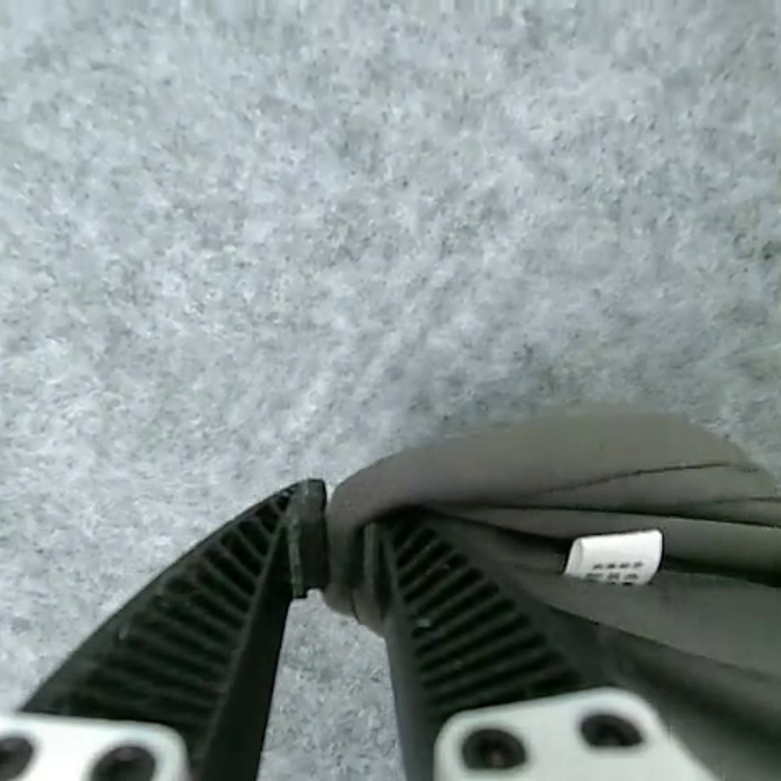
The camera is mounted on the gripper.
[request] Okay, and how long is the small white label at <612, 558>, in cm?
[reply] ~1.8 cm
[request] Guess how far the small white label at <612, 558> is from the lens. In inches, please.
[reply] ~5.5 in
